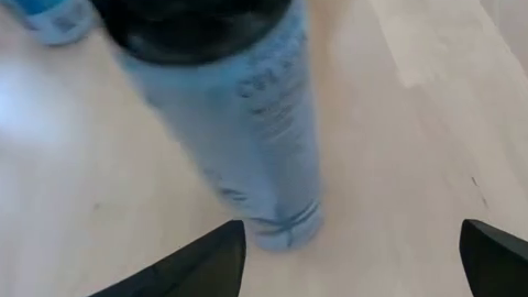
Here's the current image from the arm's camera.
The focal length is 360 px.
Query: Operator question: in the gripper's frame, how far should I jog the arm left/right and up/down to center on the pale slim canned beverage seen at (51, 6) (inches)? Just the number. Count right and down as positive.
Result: (-8.9, -3.4)
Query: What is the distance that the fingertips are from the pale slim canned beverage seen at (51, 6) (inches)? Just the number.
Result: 12.9
